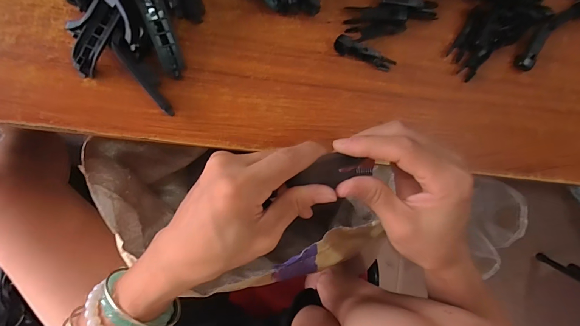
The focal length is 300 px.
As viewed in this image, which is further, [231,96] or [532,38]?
[532,38]

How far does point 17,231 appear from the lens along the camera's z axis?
1.060ft

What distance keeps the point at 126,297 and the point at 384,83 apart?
0.869 feet

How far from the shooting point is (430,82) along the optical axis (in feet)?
0.940

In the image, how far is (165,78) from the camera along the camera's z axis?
0.821ft

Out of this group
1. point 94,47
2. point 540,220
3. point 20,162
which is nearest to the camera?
point 94,47

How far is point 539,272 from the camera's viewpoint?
0.976 metres

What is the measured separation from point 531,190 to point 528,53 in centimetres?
108.7

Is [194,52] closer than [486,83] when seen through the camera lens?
Yes

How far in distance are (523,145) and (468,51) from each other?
0.369 ft

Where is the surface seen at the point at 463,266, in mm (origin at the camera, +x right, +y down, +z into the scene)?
(127, 76, 221)

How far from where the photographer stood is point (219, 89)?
25.9 cm

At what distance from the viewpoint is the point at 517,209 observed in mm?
678

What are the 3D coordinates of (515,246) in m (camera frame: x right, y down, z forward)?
(0.766, 0.284, 1.026)

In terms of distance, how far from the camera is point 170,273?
0.605 ft

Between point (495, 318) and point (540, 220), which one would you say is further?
point (540, 220)

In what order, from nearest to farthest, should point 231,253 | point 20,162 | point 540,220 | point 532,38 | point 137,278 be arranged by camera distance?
1. point 231,253
2. point 137,278
3. point 532,38
4. point 20,162
5. point 540,220

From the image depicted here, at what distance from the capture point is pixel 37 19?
239mm

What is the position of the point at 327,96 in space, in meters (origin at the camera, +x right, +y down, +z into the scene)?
(0.034, -0.060, 0.271)

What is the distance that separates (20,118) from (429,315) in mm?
348

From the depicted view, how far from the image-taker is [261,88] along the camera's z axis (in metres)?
0.265

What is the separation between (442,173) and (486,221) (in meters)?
0.697

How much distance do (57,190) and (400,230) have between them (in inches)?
15.69
